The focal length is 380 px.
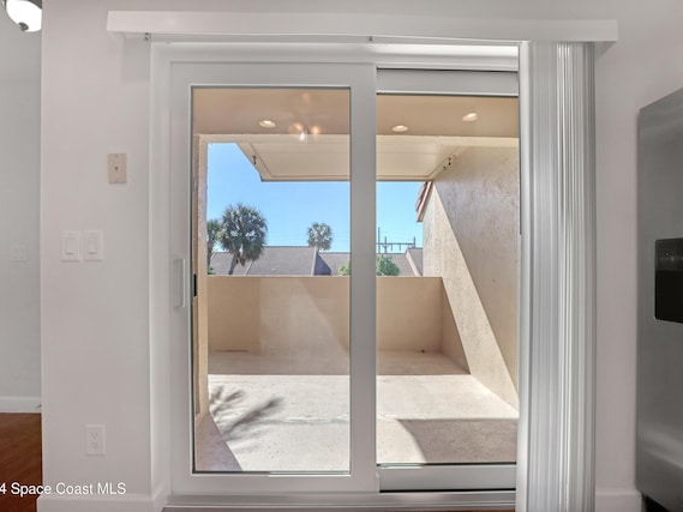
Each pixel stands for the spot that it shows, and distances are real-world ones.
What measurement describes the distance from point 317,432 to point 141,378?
0.83 m

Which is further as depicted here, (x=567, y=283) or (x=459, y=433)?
(x=459, y=433)

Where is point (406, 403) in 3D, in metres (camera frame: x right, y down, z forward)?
(0.32, 0.73, 1.87)

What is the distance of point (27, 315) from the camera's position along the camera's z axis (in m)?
2.70

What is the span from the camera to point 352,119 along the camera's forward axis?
174cm

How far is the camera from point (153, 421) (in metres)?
1.66

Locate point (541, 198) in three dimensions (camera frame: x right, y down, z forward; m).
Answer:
(0.81, -0.23, 1.52)

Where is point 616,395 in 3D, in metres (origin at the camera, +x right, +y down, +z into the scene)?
(1.19, 0.60, 1.62)

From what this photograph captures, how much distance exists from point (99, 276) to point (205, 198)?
1.85 feet

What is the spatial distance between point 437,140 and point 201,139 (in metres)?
1.14

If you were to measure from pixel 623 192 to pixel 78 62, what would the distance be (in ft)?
7.89

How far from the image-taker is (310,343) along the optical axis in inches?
70.6

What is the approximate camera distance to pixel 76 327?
64.8 inches

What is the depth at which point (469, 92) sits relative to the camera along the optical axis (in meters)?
1.80

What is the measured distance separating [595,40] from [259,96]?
143cm

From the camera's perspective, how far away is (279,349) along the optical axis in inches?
71.3

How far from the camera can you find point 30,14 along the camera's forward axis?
1747 millimetres

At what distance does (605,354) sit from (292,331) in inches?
54.8

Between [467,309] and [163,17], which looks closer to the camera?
[163,17]

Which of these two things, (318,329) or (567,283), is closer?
(567,283)

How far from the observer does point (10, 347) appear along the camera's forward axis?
2.71 metres
